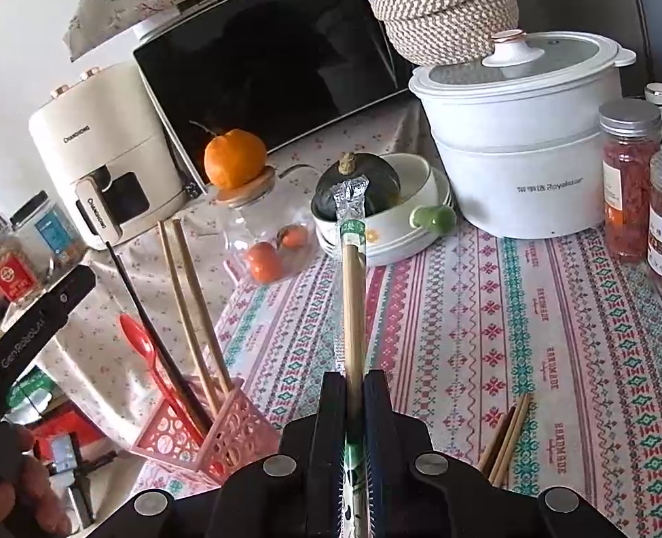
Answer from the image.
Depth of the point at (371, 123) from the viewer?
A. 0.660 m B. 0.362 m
A
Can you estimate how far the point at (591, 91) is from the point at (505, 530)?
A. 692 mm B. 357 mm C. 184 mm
B
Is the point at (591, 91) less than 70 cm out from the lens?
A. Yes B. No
A
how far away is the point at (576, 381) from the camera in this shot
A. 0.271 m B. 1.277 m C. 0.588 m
A
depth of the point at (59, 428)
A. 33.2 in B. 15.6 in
A
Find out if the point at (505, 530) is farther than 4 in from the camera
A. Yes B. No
B
